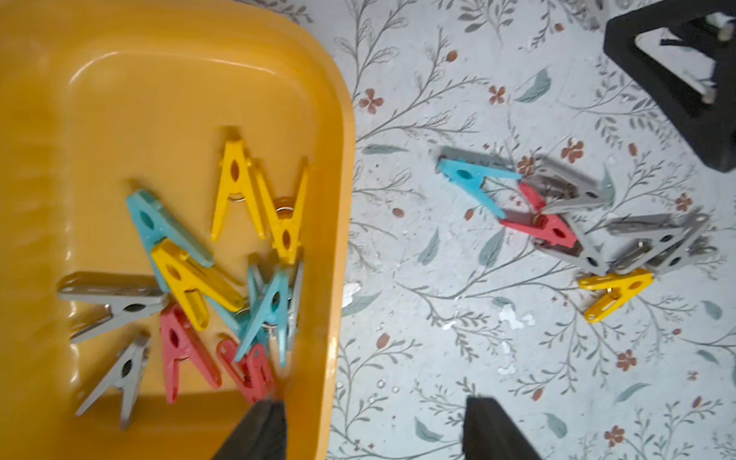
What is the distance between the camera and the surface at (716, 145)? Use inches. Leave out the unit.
5.7

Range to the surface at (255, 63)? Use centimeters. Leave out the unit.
22.3

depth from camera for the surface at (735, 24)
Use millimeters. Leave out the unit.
128

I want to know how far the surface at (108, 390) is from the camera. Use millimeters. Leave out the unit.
256

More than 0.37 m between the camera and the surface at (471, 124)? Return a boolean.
false

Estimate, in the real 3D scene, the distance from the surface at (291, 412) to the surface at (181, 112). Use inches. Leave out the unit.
7.0

